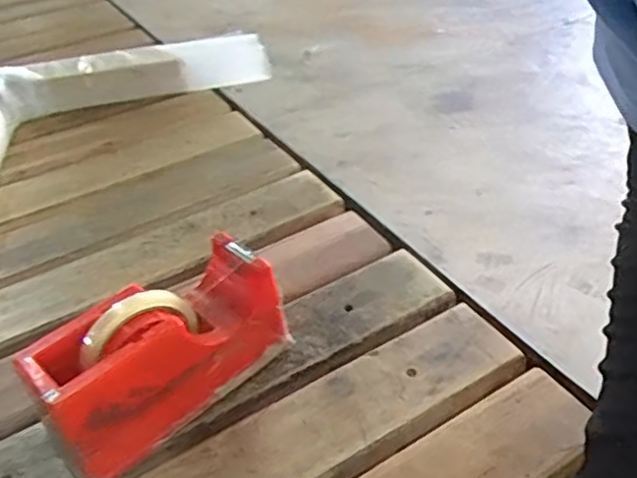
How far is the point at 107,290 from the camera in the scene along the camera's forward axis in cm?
71.1

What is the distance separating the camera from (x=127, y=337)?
20.14 inches

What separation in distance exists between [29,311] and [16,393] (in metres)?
0.108

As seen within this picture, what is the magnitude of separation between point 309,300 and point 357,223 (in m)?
0.136

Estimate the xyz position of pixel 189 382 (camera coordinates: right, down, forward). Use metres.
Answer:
(-0.103, 0.114, 0.539)

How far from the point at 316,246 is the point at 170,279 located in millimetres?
160

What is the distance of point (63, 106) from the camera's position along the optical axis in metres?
1.000

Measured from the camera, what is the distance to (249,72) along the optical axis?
1.111 meters

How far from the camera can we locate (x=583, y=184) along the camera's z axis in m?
2.166

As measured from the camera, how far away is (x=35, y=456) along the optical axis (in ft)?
1.807

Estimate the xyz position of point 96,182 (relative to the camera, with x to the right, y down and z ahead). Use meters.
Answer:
(-0.284, -0.073, 0.875)

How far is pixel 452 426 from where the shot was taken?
0.542m

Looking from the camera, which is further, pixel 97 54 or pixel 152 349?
pixel 97 54

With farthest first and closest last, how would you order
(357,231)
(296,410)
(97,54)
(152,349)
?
(97,54) → (357,231) → (296,410) → (152,349)

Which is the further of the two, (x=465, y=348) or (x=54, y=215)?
(x=54, y=215)

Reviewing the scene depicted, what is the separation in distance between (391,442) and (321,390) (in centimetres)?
7.8

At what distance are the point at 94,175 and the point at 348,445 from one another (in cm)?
53.4

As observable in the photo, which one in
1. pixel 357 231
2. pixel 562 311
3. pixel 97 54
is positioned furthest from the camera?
pixel 562 311

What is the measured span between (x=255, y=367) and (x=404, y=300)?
0.165m

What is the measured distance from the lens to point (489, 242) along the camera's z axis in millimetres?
1880

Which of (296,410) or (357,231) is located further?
(357,231)

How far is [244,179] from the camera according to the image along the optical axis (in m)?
0.858

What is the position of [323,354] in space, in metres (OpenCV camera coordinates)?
(0.005, 0.107, 0.617)
